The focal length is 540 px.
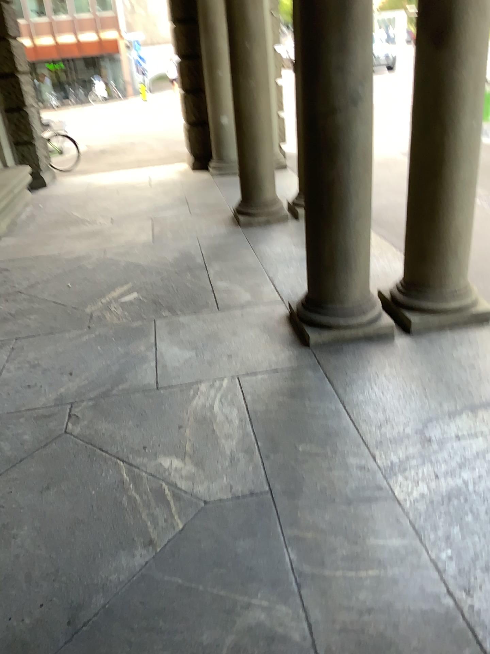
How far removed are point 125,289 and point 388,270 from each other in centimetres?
209

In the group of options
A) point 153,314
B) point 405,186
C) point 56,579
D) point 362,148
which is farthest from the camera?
point 153,314

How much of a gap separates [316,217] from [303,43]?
37.4 inches

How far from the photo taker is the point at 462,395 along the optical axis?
9.18ft

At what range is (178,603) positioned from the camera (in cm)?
189

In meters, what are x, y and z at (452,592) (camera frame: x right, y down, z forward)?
(0.71, 0.93, 1.84)

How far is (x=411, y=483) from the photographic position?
7.55ft

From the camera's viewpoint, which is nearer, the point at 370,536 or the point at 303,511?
the point at 370,536

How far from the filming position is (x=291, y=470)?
95.7 inches

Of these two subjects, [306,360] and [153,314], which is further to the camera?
[153,314]

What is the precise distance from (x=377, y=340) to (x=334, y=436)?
972mm

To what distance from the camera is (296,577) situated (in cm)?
195

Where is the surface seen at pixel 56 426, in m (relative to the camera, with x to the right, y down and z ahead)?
(-1.00, 0.57, 2.87)

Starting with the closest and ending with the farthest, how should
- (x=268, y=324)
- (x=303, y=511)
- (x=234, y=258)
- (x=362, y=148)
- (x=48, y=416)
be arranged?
(x=303, y=511)
(x=48, y=416)
(x=362, y=148)
(x=268, y=324)
(x=234, y=258)

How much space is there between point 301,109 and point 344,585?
2.42m

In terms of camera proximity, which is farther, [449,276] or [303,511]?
[449,276]

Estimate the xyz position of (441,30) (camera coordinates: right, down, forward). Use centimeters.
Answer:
(108, -158, 296)

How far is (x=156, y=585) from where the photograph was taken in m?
1.97

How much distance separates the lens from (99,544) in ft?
7.08

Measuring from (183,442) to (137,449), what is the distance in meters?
0.23

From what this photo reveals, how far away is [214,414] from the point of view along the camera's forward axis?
2.85 m

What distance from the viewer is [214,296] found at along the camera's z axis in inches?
164

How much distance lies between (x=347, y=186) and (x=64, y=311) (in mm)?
2323
